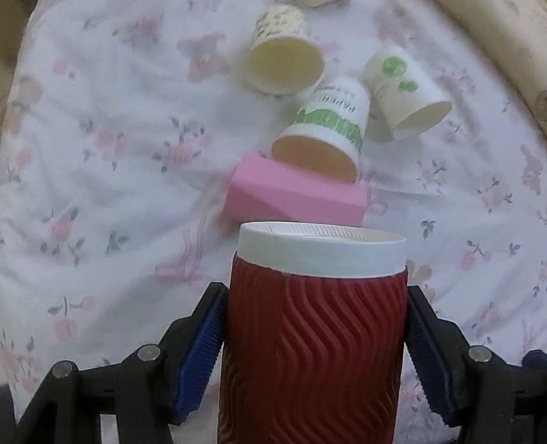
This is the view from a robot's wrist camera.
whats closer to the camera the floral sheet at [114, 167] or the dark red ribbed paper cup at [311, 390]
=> the dark red ribbed paper cup
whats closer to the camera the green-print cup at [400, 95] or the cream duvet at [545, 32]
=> the green-print cup
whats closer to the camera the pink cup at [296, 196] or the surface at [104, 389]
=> the surface at [104, 389]
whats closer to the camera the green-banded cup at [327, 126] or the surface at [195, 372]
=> the surface at [195, 372]
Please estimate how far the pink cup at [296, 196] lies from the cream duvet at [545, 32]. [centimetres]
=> 52.2cm
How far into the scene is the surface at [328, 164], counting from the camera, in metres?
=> 0.232m
